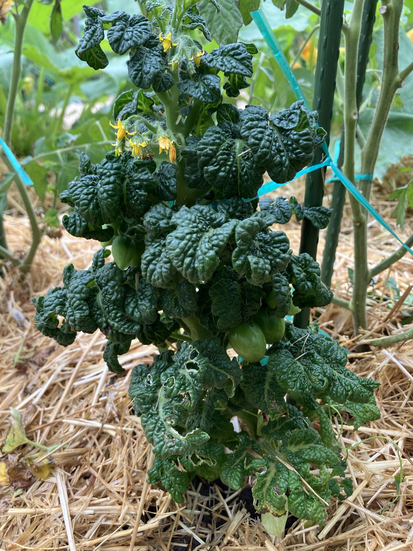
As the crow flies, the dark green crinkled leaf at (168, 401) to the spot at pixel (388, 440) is 37 centimeters.
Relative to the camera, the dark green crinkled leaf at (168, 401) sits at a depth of 74 centimeters.
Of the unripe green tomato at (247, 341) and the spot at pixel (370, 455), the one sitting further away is the spot at pixel (370, 455).
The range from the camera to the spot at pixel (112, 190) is 71 centimeters.
